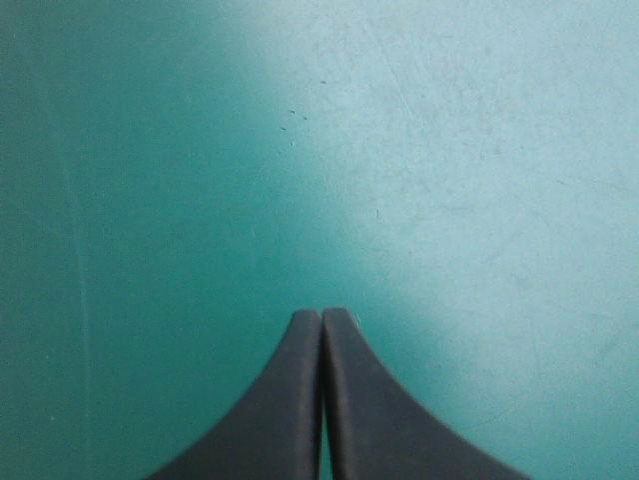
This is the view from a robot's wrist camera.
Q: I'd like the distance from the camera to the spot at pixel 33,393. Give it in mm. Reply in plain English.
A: The spot at pixel 33,393 appears at a camera distance of 322 millimeters.
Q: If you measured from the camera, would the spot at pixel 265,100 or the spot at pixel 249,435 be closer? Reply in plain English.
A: For the spot at pixel 265,100 versus the spot at pixel 249,435, closer to the camera is the spot at pixel 249,435.
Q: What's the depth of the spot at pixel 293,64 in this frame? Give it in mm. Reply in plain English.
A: In this image, the depth of the spot at pixel 293,64 is roughly 333 millimeters.
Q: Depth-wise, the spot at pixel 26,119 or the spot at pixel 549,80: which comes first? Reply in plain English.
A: Out of the spot at pixel 26,119 and the spot at pixel 549,80, closest to the camera is the spot at pixel 549,80.
